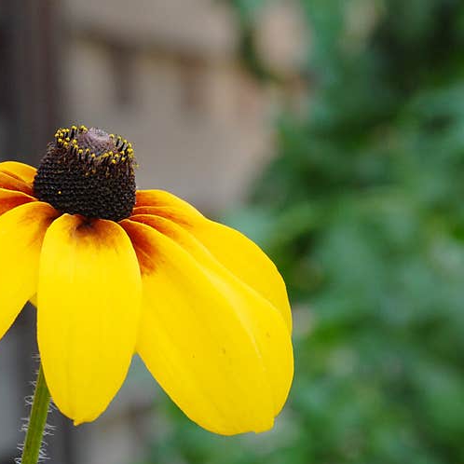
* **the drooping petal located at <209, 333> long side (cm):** 4
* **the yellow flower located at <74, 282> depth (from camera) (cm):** 24
